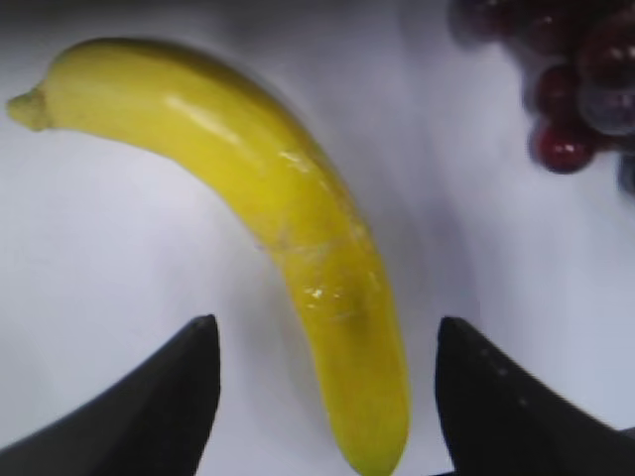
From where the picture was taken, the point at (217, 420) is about 19.3 centimeters away.
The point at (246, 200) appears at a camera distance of 14.2 centimeters.
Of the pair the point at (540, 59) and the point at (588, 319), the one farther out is the point at (588, 319).
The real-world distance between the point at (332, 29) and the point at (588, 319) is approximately 14.4 centimeters.
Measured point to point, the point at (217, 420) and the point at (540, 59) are 17.6 centimeters apart.
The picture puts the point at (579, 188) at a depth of 17.4 centimeters.
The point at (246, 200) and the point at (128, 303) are 7.0 centimeters apart.
